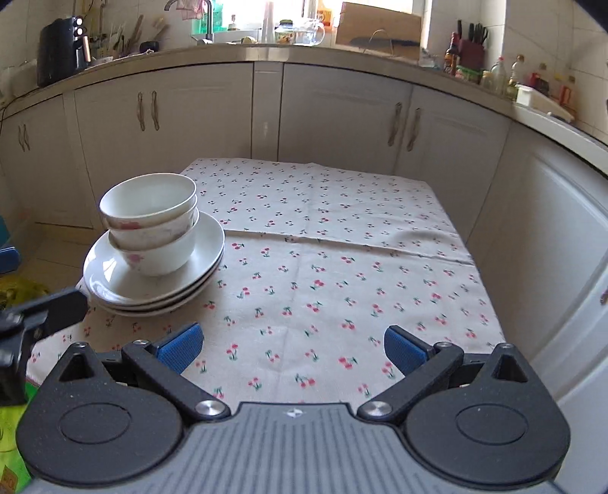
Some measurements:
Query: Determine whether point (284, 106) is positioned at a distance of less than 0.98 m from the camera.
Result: yes
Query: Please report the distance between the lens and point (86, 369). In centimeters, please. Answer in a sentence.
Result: The camera is separated from point (86, 369) by 6.3 cm.
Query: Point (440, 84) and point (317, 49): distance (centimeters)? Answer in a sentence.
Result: distance from point (440, 84) to point (317, 49) is roughly 35.4 cm
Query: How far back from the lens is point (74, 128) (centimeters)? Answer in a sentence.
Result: In this image, the depth of point (74, 128) is roughly 79.7 cm.
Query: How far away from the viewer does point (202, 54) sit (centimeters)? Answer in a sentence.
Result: The estimated depth of point (202, 54) from the camera is 62.1 cm.
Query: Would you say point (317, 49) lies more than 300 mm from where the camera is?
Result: yes
